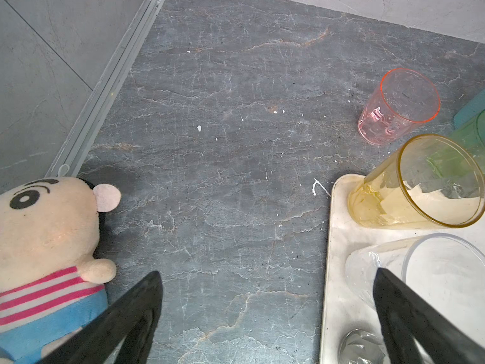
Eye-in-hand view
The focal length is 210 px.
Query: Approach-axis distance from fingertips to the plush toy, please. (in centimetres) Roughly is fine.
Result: Approximately 9 cm
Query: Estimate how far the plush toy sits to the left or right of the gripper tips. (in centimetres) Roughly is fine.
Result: 22 cm to the left
